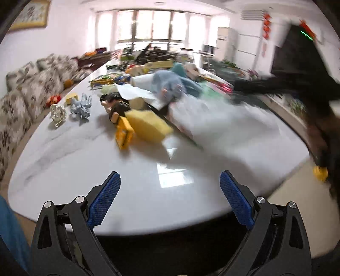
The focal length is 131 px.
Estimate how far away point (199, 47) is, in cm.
390.8
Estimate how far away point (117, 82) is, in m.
0.423
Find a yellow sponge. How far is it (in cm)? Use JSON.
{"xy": [146, 125], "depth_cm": 19.1}
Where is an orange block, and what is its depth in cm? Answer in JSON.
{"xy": [123, 133], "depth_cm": 18.8}
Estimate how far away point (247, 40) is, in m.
2.110
